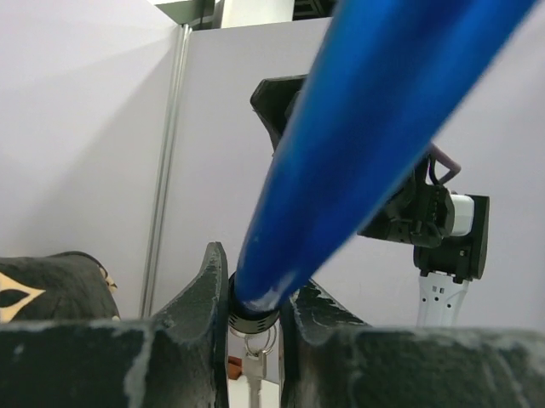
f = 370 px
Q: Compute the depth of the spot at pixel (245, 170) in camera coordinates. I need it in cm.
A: approx. 102.3 cm
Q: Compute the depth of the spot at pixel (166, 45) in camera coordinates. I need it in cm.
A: approx. 107.5 cm
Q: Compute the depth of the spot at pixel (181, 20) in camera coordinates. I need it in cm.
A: approx. 147.5 cm
